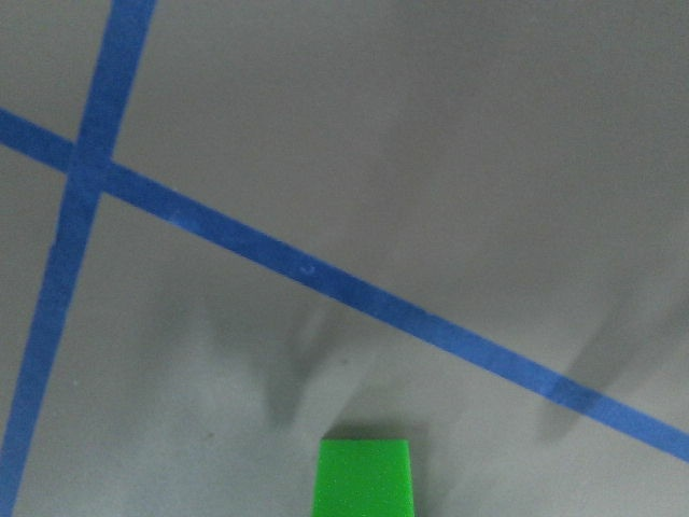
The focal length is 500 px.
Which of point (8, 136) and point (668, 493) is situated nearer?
point (8, 136)

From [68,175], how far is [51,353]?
6.7 cm

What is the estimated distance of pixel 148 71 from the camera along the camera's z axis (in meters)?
0.129

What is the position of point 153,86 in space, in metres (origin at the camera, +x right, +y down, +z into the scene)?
(-0.051, -0.045, 0.131)

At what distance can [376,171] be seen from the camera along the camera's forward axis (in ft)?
0.451

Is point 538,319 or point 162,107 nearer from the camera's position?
point 162,107

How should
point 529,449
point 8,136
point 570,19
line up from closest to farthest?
1. point 570,19
2. point 8,136
3. point 529,449

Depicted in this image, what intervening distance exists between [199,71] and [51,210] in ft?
0.209

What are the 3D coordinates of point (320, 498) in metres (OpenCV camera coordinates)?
(-0.008, 0.074, 0.153)

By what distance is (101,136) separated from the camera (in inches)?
5.42

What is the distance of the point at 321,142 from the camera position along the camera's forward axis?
0.135 metres

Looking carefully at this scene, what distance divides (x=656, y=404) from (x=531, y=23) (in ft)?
0.425

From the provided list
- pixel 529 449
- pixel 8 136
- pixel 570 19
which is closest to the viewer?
pixel 570 19

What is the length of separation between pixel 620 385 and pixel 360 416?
87 mm

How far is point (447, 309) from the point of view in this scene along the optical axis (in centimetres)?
15.5

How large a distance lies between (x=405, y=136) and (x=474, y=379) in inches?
3.33

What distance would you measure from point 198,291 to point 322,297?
3.9 cm

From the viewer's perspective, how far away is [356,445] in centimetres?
17.6

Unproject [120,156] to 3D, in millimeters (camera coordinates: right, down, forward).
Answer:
(-64, -28, 140)

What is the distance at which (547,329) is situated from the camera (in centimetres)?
15.6

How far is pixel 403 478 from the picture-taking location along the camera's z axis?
0.162 meters

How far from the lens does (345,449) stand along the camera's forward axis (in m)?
0.174

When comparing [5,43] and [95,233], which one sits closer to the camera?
[5,43]
